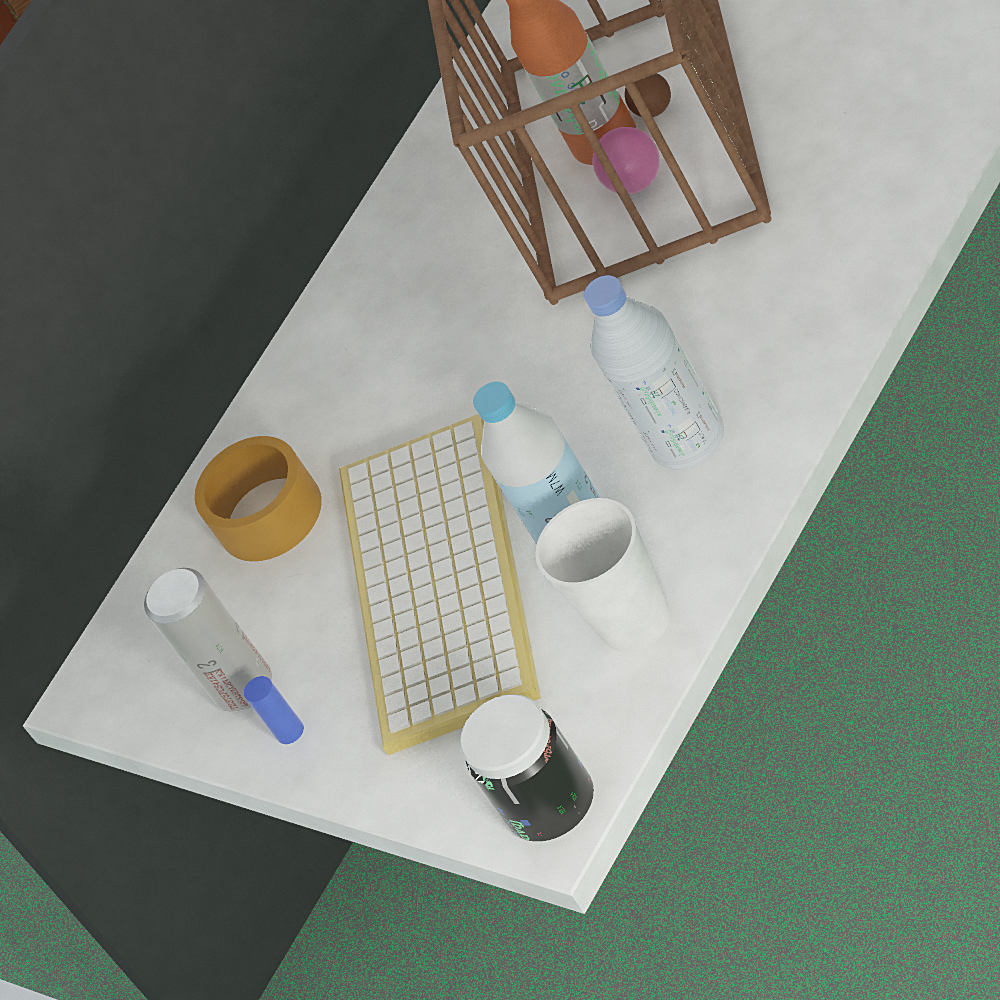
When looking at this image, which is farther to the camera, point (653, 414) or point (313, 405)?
point (313, 405)

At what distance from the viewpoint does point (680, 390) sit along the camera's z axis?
10.693 feet

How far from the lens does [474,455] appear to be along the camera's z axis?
3.40 metres

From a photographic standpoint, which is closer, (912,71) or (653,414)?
(653,414)

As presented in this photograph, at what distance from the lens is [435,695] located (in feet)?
10.68

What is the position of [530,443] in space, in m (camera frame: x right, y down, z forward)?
(0.023, -0.043, 3.201)

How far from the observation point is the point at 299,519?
11.223ft

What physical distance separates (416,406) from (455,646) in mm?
279

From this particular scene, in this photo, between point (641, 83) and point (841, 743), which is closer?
point (641, 83)

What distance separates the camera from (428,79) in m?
3.92

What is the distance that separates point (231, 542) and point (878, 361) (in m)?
0.55

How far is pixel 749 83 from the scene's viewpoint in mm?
3552

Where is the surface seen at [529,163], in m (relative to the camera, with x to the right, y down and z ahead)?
(0.025, -0.289, 3.581)

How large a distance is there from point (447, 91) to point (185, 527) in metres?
0.43

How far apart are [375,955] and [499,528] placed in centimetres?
76.6

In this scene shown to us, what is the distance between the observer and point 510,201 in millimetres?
3455

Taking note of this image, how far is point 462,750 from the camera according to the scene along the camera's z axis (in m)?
3.10
